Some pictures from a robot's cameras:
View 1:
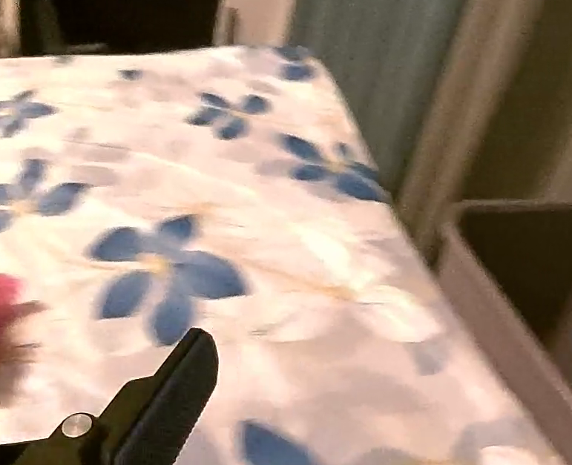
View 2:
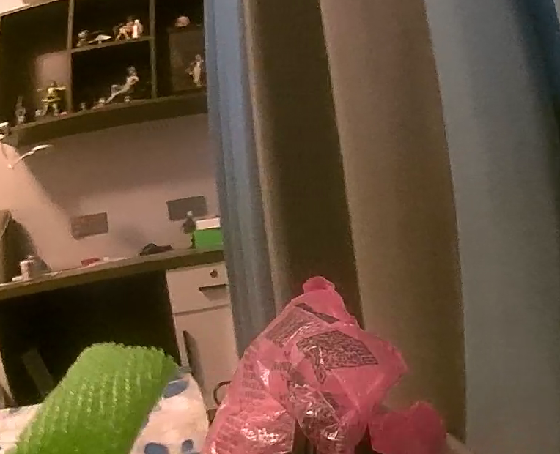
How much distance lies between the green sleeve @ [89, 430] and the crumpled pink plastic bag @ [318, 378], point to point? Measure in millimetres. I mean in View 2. 132mm
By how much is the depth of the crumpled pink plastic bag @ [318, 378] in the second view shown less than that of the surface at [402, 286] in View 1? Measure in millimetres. 156mm
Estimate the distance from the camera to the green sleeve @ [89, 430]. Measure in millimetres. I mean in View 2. 185mm
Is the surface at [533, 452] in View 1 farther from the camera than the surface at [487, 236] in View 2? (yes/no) no
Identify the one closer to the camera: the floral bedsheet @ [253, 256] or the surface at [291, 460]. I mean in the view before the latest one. the surface at [291, 460]
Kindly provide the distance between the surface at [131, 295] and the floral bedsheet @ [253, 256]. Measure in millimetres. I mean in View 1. 82mm
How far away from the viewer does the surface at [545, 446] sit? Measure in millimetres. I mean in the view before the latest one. 181mm
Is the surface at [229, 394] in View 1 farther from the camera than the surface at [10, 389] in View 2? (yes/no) no
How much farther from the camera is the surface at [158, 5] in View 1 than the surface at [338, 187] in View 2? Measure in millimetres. 835mm
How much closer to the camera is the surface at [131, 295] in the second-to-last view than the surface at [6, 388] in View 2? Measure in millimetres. 1093mm
